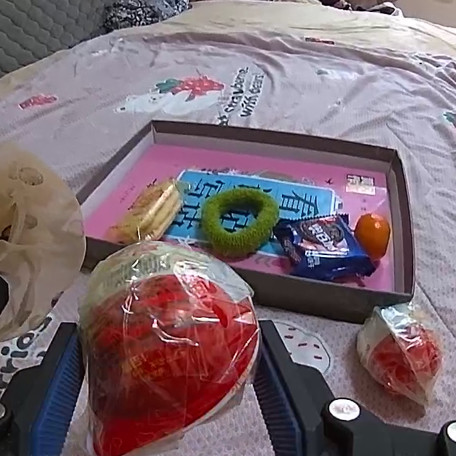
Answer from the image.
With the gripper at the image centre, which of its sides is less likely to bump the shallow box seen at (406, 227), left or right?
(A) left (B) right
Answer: (A) left
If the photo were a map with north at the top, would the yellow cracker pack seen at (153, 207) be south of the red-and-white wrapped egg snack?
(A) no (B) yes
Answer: (A) no
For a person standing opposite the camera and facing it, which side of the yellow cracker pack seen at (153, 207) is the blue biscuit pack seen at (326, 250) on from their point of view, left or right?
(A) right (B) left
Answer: (B) left
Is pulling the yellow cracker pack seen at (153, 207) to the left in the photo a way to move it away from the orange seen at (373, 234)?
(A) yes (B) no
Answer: (A) yes
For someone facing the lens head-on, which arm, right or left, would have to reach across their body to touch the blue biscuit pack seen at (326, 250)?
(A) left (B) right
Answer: (B) right
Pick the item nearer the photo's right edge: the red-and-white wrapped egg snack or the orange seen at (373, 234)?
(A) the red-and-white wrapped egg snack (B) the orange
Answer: (B) the orange
